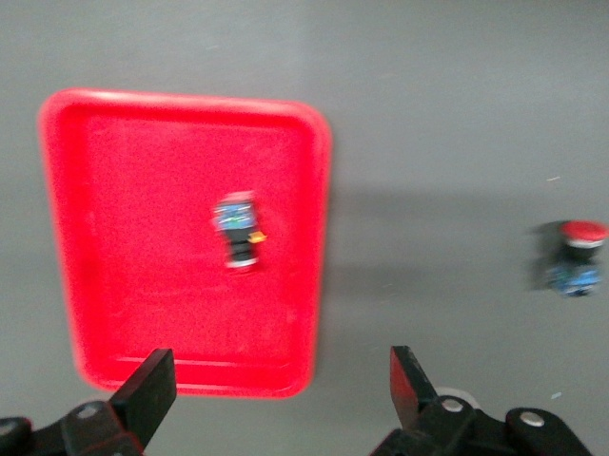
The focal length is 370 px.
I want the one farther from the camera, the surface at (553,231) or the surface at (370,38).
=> The surface at (553,231)
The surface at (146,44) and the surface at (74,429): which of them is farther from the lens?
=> The surface at (146,44)
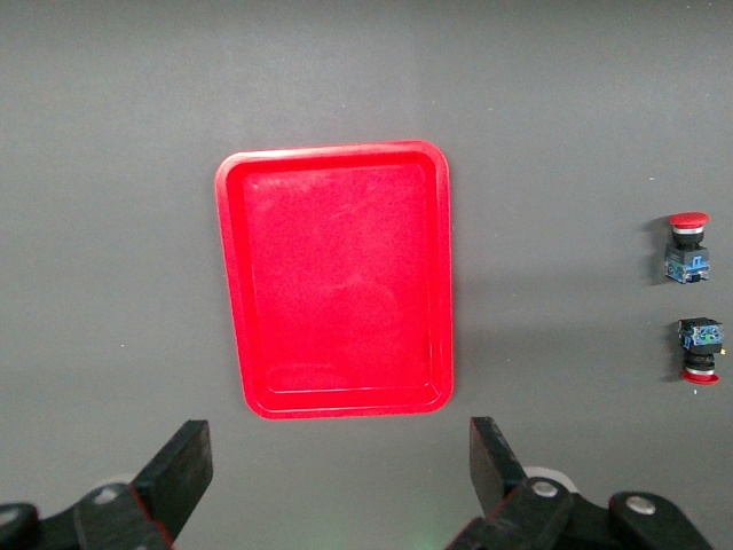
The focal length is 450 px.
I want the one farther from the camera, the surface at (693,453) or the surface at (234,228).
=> The surface at (693,453)
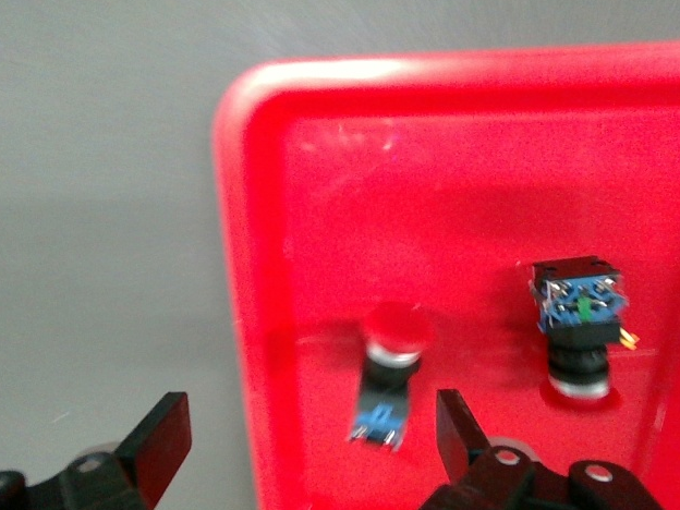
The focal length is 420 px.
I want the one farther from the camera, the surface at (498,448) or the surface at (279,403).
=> The surface at (279,403)
